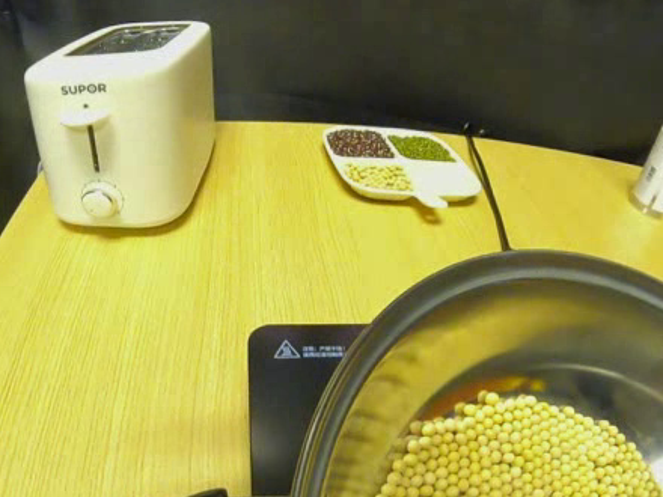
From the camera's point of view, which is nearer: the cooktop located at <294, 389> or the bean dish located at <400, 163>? cooktop
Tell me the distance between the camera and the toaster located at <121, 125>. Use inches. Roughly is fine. 13
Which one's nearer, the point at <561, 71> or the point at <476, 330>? point at <476, 330>
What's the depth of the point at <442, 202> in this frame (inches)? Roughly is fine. 17
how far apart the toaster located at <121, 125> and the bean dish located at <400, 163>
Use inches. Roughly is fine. 11
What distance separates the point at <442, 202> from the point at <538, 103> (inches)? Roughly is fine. 13
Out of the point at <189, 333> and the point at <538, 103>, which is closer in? point at <189, 333>
